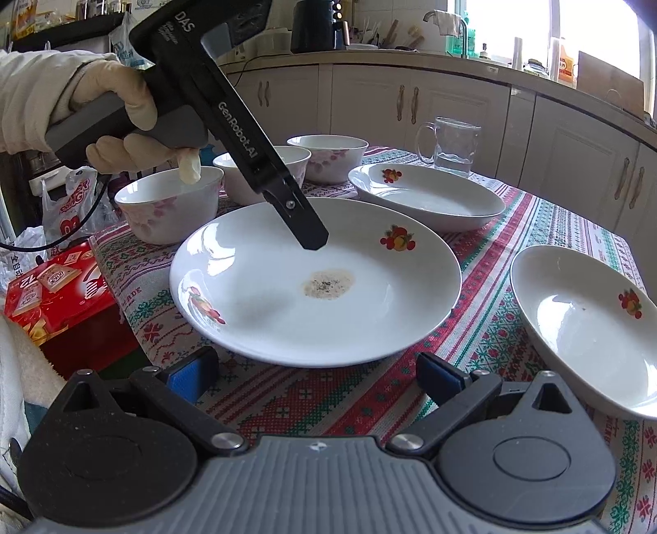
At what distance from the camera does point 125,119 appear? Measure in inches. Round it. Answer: 6 inches.
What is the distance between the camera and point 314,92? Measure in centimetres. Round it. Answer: 121 centimetres.
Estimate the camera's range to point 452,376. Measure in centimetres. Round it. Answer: 10 centimetres.
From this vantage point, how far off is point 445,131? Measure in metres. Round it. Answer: 0.41 metres.
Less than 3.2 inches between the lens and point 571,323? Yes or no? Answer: No.
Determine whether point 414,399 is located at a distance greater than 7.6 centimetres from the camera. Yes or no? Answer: Yes.
